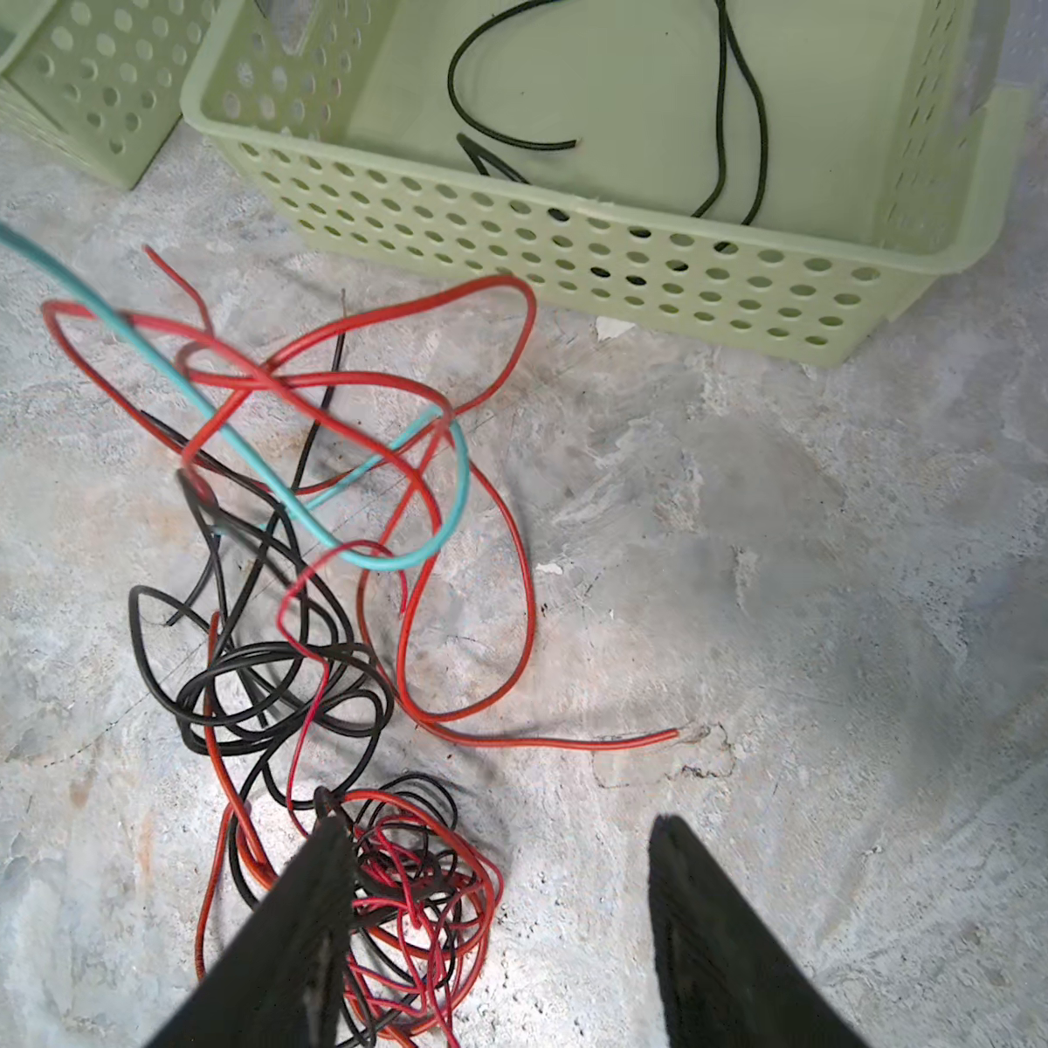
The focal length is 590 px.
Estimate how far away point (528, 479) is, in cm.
27.0
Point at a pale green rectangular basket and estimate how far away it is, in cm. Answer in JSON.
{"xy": [898, 111], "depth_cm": 27.8}
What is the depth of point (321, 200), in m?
0.266
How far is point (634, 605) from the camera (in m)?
0.252
